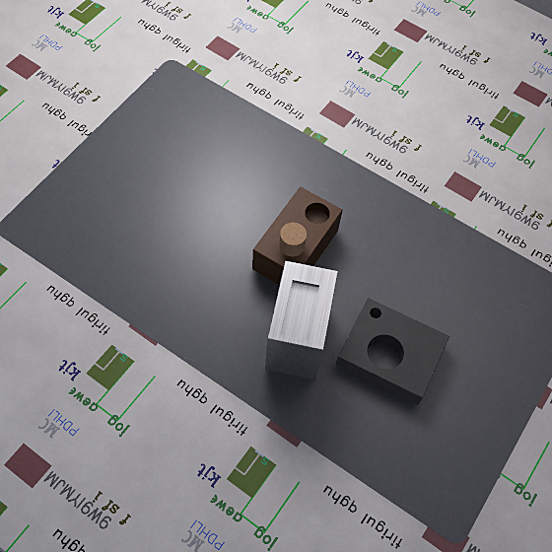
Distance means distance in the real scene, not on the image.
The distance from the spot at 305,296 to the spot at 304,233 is 6.7 cm.
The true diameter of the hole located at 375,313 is 1.1 cm.
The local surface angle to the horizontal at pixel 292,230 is 0°.
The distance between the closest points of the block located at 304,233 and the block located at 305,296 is 0.6 cm.
